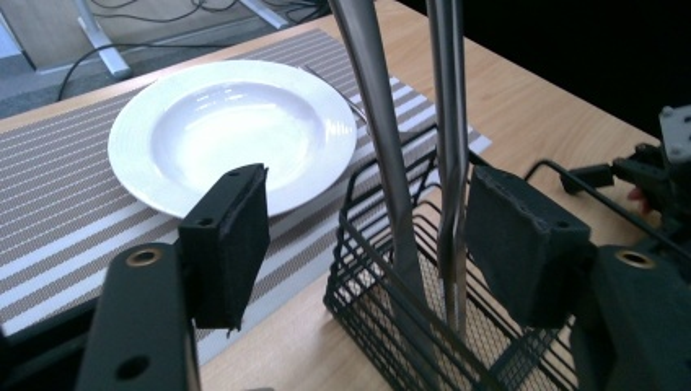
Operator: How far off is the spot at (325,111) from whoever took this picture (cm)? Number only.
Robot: 34.5
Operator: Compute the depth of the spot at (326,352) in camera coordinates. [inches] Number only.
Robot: 9.3
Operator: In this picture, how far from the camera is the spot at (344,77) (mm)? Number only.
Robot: 438
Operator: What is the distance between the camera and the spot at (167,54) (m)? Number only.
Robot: 1.566
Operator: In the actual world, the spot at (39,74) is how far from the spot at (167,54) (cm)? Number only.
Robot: 47.3
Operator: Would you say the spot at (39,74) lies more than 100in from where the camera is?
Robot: No
